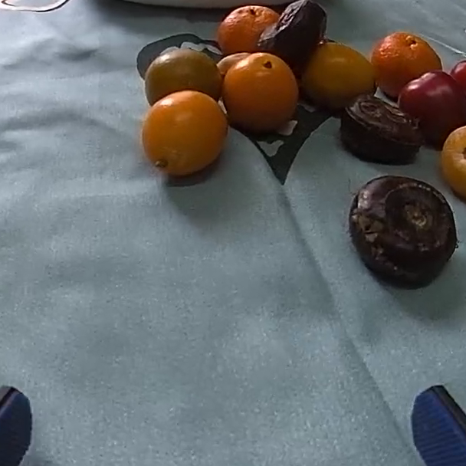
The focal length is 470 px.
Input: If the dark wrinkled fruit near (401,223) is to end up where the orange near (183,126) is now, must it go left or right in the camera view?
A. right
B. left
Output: B
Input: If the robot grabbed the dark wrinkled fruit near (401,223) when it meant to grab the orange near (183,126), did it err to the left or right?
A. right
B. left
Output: A
